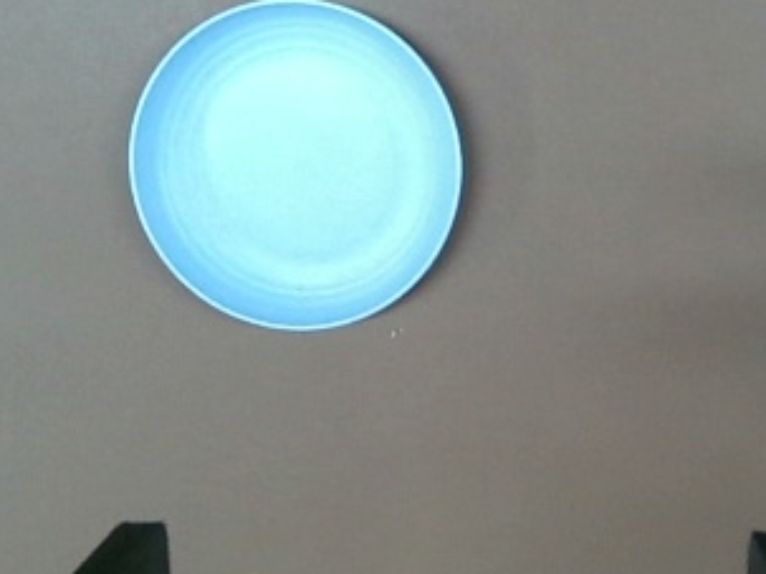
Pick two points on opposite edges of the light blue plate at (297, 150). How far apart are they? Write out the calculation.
Actual size ≈ 19.9 cm
Edge pixels: (130, 164), (461, 164)
Size in the image = 461 − 130 = 331 px
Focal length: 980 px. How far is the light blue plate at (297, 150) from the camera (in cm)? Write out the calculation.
Distance from the camera = focal length × actual size ÷ size in the image = 980 × 19.9 ÷ 331 = 58.9 cm
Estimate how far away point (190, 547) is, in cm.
64.4
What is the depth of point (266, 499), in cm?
63.9
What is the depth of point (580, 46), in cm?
59.4
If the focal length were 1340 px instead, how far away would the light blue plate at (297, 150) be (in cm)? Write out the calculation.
Distance from the camera = focal length × actual size ÷ size in the image = 1340 × 19.9 ÷ 331 = 80.6 cm
